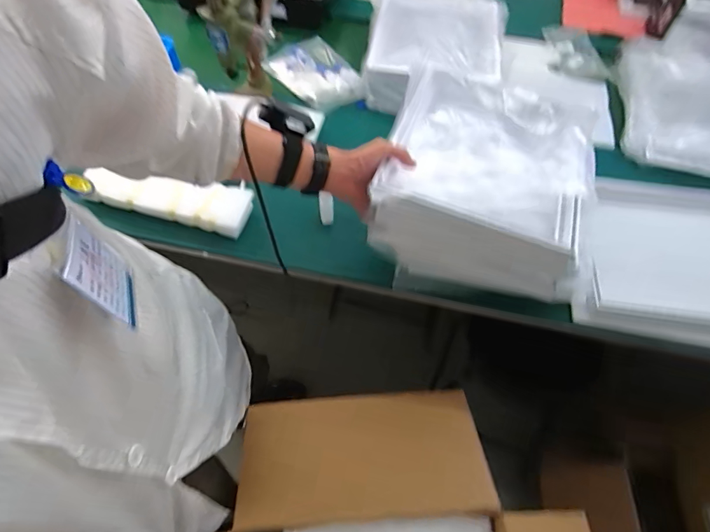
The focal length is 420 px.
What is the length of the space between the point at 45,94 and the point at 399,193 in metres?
0.390

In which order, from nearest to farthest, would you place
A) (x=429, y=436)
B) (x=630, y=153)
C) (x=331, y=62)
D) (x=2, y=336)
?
(x=2, y=336) → (x=429, y=436) → (x=630, y=153) → (x=331, y=62)

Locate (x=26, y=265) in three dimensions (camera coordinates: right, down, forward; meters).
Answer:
(-0.188, -0.001, 0.242)

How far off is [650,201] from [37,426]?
2.937 feet

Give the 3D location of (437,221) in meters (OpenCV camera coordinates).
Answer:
(0.110, -0.059, 0.564)

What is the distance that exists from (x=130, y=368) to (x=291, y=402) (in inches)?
17.43

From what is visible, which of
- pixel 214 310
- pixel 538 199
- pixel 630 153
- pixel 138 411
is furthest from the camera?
pixel 630 153

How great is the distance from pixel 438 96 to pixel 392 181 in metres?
0.236

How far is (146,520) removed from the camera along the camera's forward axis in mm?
418

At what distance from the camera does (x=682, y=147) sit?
78.7 centimetres

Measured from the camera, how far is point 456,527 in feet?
2.109

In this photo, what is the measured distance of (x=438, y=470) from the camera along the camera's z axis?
686mm

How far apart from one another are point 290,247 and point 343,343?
0.593 meters

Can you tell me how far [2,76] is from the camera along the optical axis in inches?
7.77

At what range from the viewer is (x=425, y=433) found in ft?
2.390

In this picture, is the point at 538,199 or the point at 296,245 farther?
the point at 296,245

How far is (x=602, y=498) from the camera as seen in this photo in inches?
36.99

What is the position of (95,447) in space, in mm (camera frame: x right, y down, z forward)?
(-195, 137, 319)

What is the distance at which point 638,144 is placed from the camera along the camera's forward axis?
80.5 cm

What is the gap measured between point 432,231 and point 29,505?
47.9cm

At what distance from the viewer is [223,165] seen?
18.74 inches

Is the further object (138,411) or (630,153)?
(630,153)
